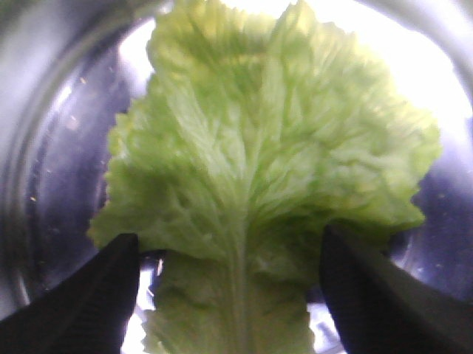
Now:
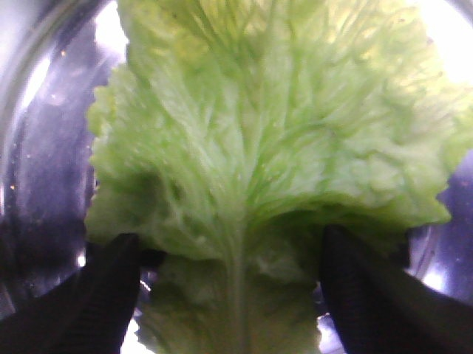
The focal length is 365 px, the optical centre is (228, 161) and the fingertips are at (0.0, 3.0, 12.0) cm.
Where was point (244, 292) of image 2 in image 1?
[246, 288]
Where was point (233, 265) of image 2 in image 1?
[236, 261]
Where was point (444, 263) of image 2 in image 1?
[426, 268]
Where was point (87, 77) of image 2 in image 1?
[103, 100]
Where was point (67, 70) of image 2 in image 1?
[86, 95]
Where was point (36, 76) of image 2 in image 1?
[59, 100]
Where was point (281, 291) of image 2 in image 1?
[277, 291]
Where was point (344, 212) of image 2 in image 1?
[333, 217]
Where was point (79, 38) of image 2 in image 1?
[98, 68]
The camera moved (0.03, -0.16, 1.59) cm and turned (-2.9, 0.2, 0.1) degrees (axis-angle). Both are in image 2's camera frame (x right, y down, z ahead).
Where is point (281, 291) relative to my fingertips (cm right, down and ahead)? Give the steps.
In image 1: (277, 291)
Lens distortion: small
With the camera's turn undone = (277, 291) rotated by (2.9, -0.2, -0.1) degrees = (275, 270)
Shift in y = 270 − 291 = -21 px
Pixels from centre = 270 − 161 = 109 px
Depth = (focal length × move down − pixels from centre × move ahead) ÷ shift = (365 × (-0.16) − 109 × 1.59) ÷ (-21) = (-58.4 − 173.31) ÷ (-21) = -231.71 ÷ (-21) = 11.0 cm
Right of the camera = (x − centre x) × depth ÷ focal length = (281 − 228) × 11.0 ÷ 365 = 1.6 cm
Down from the camera = (y − centre y) × depth ÷ focal length = (291 − 161) × 11.0 ÷ 365 = 3.9 cm
From the fingertips = (right, down, depth) − fingertips = (1.6, 3.9, 11.0) − (0.0, 3.0, 12.0) = (1.6, 0.9, -1.0) cm
Between the fingers? yes
